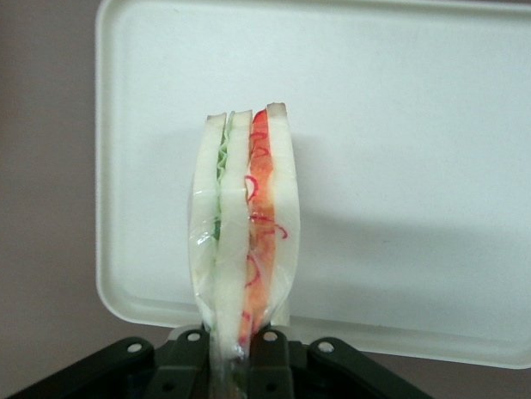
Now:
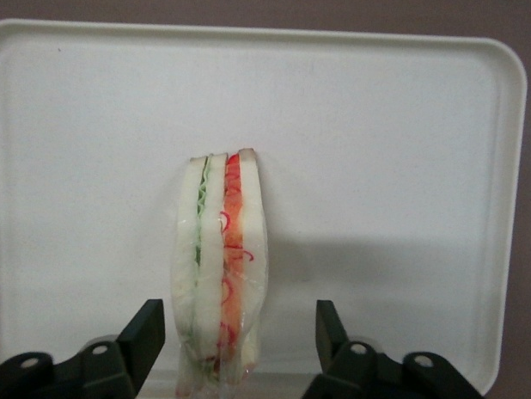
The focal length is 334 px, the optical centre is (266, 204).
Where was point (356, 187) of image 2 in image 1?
[444, 158]
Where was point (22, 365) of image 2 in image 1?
on the gripper
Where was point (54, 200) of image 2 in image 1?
[163, 152]
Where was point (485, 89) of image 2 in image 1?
out of view
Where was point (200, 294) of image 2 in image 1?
moved
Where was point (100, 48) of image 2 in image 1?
[214, 10]
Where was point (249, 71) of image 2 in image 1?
[354, 38]
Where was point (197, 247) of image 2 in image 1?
moved
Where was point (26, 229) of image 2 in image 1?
[137, 176]
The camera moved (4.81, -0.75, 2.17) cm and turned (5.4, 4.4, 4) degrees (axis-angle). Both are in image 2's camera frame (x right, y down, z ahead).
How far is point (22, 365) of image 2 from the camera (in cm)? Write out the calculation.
In image 1: it moves with the camera, so can't triangulate
Depth ≈ 9.9 cm
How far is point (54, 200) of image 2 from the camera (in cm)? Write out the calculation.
In image 1: (163, 152)
Lens distortion: small
Corrected for the turn = (163, 152) rotated by (-5.4, -4.4, -4) degrees = (133, 191)
Shift in x = 133 − 54 = 79 px
Pixels from centre = 133 − 266 = -133 px
Depth = (focal length × move right − pixels from centre × move ahead) ÷ shift = (334 × 4.81 − (-133) × 2.17) ÷ 79 = (1606.54 − (-288.61)) ÷ 79 = 1895.15 ÷ 79 = 24.0 cm
